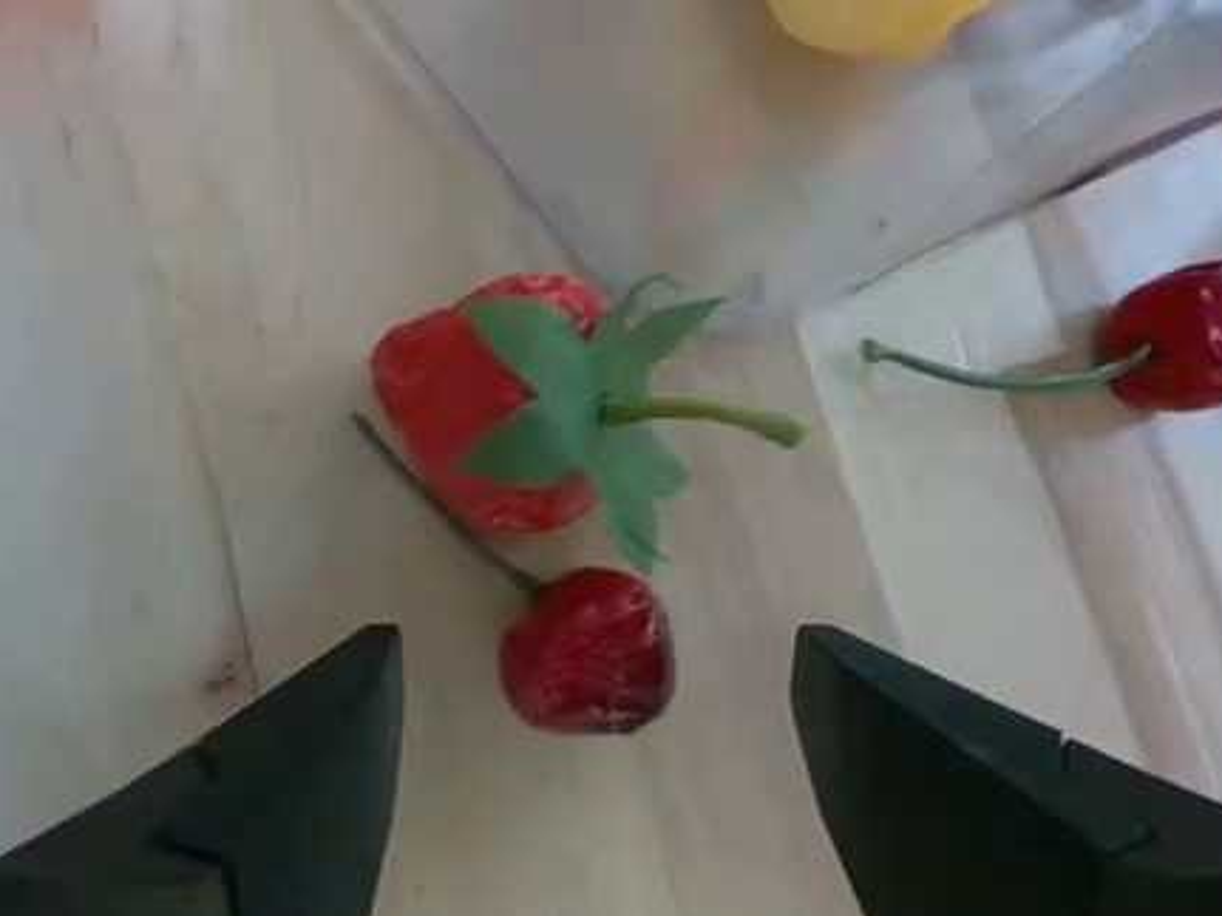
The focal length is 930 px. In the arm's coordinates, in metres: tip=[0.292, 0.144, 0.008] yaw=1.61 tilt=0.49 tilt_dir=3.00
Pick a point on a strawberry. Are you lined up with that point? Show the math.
Strawberry: at (497, 398)
Spot straight below the gripper: (619, 665)
Error right in the image ~ -0.016 m
Error up in the image ~ 0.030 m
Image right, in the arm's axes = (cos(yaw), sin(yaw)) = (cos(1.61), sin(1.61)) = (-0.039, 0.999)
Image up, in the arm's axes = (-sin(yaw), cos(yaw)) = (-0.999, -0.039)
Move = error right * image right + error up * image up = -0.016 * (-0.039, 0.999) + 0.030 * (-0.999, -0.039) = (-0.029, -0.017) m
New position = tip + move = (0.292, 0.144) + (-0.029, -0.017) = (0.263, 0.127) m
Distance to move = sqrt((-0.029)**2 + (-0.017)**2) = 0.034 m
Lined up (within 0.02 m)? 0.034 >= 0.02, so no
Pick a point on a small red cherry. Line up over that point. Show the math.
Small red cherry: at (588, 648)
Spot straight below the gripper: (619, 665)
Error right in the image ~ -0.004 m
Error up in the image ~ 0.001 m
Image right, in the arm's axes = (cos(yaw), sin(yaw)) = (cos(1.61), sin(1.61)) = (-0.039, 0.999)
Image up, in the arm's axes = (-sin(yaw), cos(yaw)) = (-0.999, -0.039)
Move = error right * image right + error up * image up = -0.004 * (-0.039, 0.999) + 0.001 * (-0.999, -0.039) = (-0.001, -0.004) m
New position = tip + move = (0.292, 0.144) + (-0.001, -0.004) = (0.291, 0.140) m
Distance to move = sqrt((-0.001)**2 + (-0.004)**2) = 0.004 m
Lined up before the move (within 0.02 m)? 0.004 < 0.02, so yes
